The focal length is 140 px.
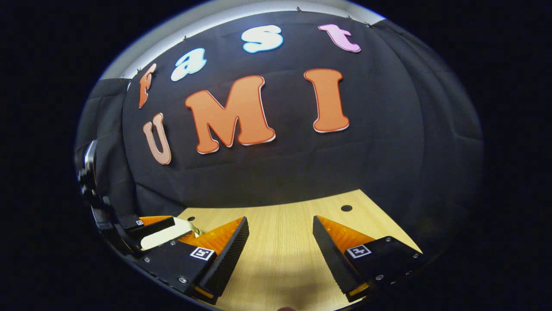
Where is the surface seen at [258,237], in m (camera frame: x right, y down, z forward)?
(-0.074, 0.360, 0.482)

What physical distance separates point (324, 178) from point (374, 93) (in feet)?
1.754

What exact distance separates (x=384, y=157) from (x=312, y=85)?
0.533m

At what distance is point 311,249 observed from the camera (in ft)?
1.200

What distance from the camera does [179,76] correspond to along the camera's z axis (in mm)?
443

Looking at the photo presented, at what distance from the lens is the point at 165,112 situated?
500 millimetres

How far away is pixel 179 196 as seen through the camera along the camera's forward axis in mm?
706

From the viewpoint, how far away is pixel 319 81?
1.488ft

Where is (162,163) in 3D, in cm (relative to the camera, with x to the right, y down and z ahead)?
(-66.6, 2.4, 60.8)

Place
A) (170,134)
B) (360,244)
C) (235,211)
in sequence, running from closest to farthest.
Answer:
(360,244), (170,134), (235,211)

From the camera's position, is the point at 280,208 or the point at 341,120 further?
the point at 280,208

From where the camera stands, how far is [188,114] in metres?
0.511

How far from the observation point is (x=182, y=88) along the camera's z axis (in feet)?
1.525

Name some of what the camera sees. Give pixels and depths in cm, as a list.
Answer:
- black cloth wall (280, 172): 61.3 cm

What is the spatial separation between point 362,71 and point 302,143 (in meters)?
0.500

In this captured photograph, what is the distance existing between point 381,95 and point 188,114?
36.07 inches

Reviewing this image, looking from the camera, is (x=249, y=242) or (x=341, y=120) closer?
(x=249, y=242)

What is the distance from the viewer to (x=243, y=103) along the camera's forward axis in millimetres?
496
